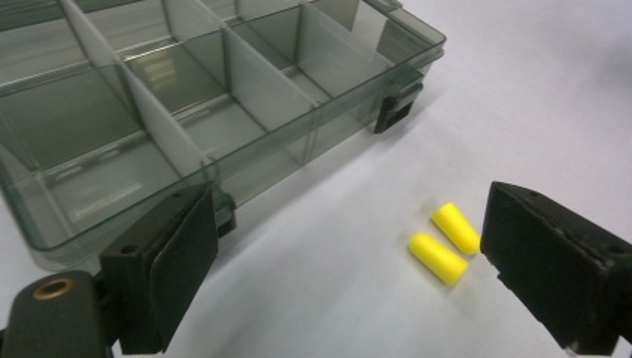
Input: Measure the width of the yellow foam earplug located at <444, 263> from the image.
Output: 1.1 cm
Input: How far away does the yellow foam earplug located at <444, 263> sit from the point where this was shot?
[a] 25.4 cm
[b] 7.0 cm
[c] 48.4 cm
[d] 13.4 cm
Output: d
